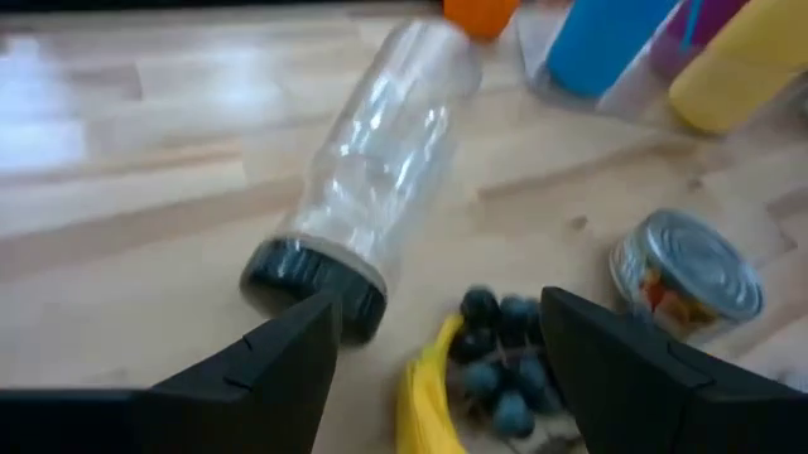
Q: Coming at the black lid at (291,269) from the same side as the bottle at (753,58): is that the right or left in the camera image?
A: right
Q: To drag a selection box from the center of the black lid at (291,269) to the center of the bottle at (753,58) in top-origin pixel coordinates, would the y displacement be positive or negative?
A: negative
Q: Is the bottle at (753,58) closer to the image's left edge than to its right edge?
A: no
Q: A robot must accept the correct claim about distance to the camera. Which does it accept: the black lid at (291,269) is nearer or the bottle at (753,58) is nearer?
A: the black lid is nearer
